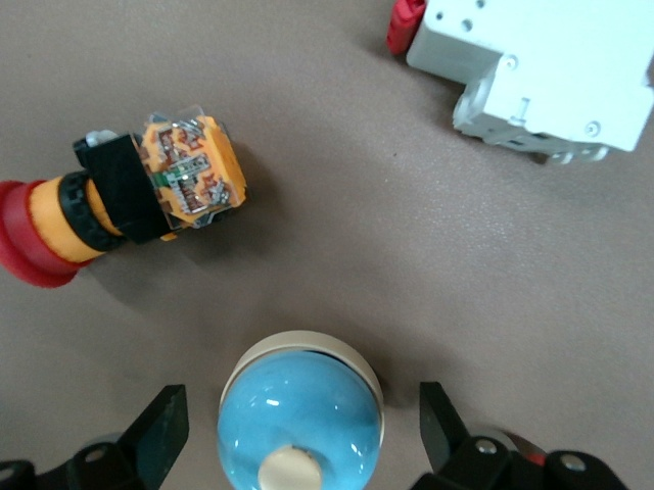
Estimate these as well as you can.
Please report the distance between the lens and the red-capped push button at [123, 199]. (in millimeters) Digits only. 121
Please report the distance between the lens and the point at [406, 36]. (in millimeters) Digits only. 118
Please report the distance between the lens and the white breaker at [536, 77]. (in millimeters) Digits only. 104
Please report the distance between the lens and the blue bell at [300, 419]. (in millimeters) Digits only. 125
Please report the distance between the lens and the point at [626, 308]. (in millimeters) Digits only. 147
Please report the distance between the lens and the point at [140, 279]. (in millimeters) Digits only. 155
